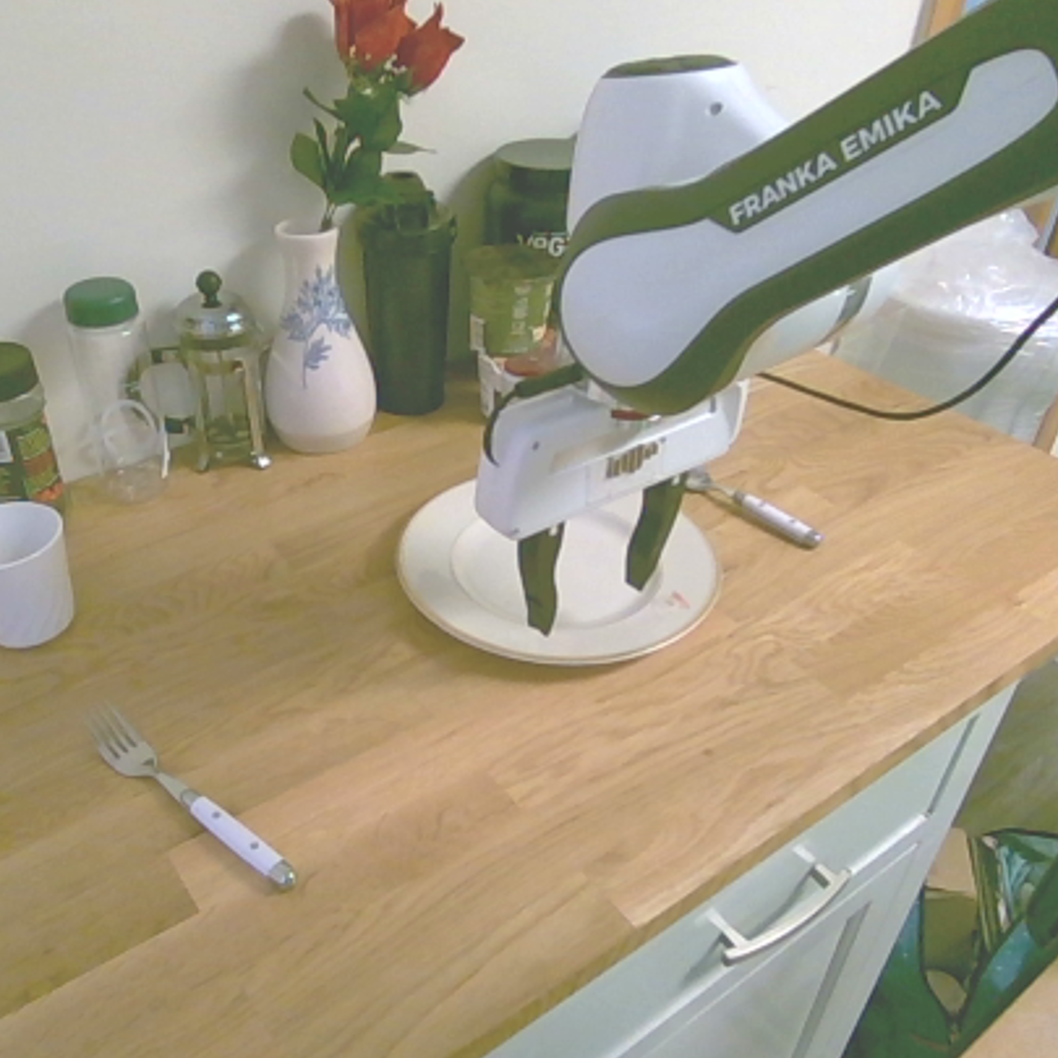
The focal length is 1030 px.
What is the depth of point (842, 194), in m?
0.370
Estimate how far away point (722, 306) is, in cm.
41.6
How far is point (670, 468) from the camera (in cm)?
67.2
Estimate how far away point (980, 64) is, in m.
0.329
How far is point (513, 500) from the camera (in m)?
0.602
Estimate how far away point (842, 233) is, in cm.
37.5
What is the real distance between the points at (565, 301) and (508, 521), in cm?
17.0
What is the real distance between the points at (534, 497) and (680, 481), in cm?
14.2
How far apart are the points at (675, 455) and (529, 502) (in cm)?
12.2
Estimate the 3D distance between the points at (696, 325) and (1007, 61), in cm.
13.7
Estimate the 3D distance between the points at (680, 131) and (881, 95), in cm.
16.5
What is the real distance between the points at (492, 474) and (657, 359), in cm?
17.7
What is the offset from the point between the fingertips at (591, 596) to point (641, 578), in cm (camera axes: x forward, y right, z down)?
0.9, 3.7, -1.3
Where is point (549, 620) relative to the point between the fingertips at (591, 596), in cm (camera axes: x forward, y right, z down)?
-3.4, -3.4, 1.5
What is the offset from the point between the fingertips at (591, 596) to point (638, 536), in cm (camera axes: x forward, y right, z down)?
-0.3, 3.3, -4.3
